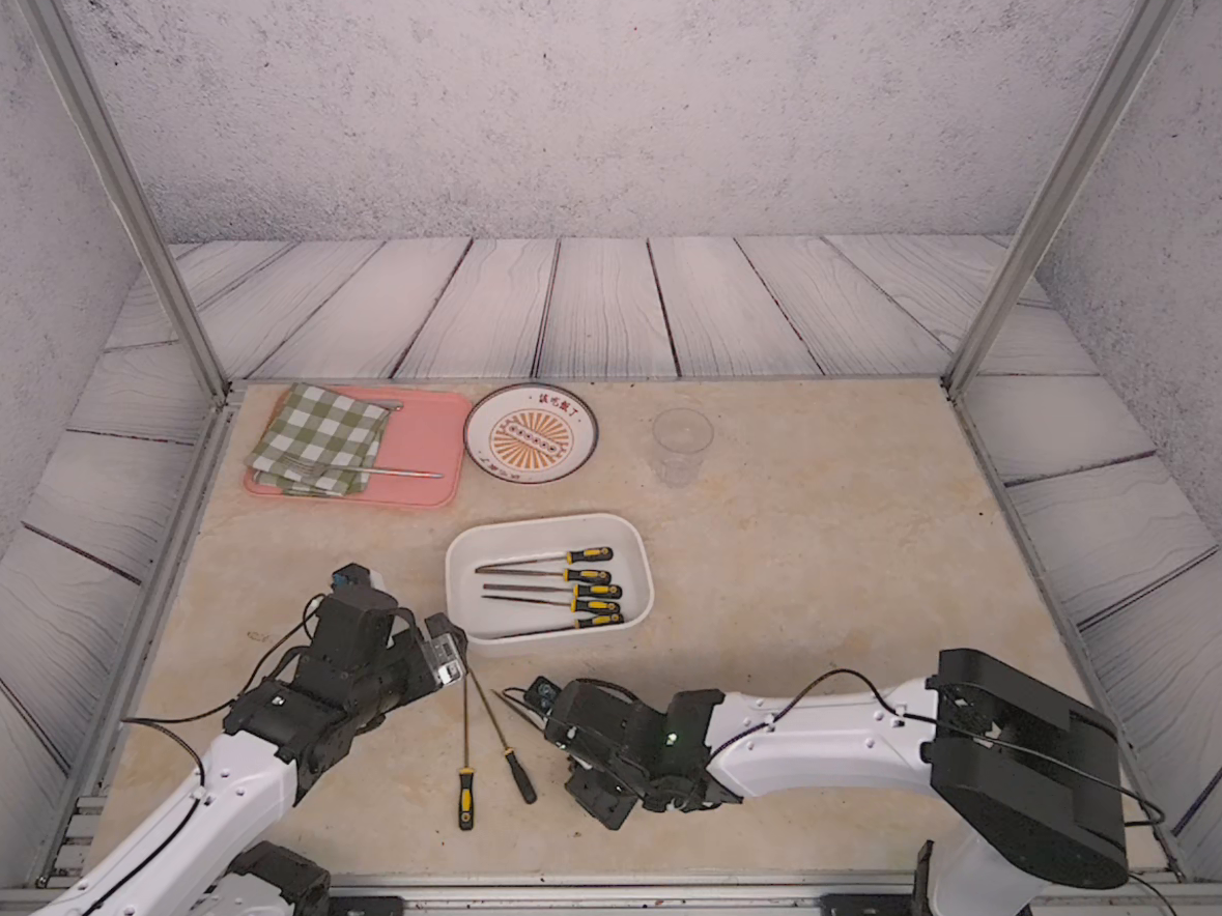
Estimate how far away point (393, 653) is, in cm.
75.8
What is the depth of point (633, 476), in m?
1.125
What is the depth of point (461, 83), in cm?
92.2
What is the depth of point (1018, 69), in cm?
90.8
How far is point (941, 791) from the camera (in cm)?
44.4
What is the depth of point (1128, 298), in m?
0.915
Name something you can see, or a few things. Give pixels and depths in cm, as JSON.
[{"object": "round patterned plate", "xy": [523, 433], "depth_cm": 116.7}, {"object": "clear plastic cup", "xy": [681, 436], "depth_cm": 110.7}, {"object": "pink plastic tray", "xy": [424, 449], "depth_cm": 114.2}, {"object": "green checked cloth", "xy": [319, 440], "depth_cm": 114.4}, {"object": "metal rod on tray", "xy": [372, 469], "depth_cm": 112.0}]
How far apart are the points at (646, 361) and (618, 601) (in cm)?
42.7
